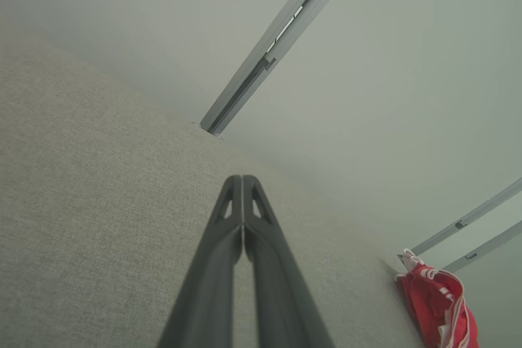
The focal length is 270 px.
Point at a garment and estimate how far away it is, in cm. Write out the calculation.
Position in the image: (431, 287)
Opposite edges: (410, 312), (463, 288)
Span in the image = √((463 − 410)² + (312 − 288)²) = 58 px
Actual span ≈ 9.5 cm
Depth = focal length × actual span ÷ span in the image = 270 × 9.5 ÷ 58 = 44.2 cm
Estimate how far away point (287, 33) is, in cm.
65.3
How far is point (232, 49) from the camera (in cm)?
65.0
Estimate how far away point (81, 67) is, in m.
0.356
